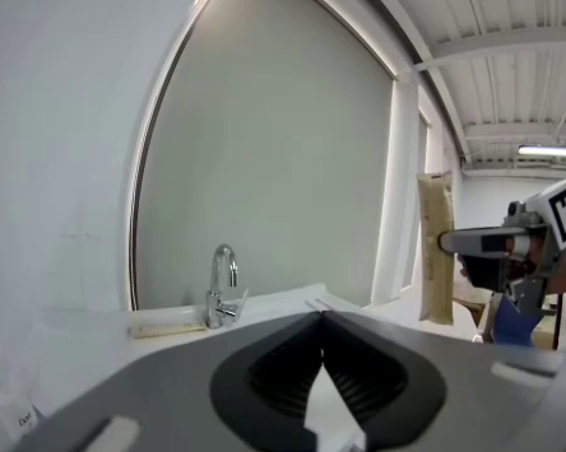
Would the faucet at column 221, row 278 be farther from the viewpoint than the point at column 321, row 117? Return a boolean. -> False
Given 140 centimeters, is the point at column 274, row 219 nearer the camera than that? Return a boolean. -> True
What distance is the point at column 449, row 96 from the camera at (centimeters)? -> 142.2
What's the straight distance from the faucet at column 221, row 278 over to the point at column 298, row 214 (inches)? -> 20.2
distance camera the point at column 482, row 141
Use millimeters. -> 2149
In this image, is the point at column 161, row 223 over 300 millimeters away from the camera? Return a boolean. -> True
